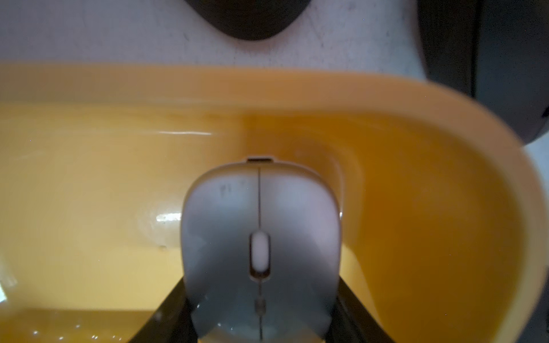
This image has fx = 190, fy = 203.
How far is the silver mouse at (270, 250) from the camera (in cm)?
6.5
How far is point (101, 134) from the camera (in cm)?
9.5
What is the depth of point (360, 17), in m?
0.085
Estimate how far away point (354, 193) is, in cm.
10.7
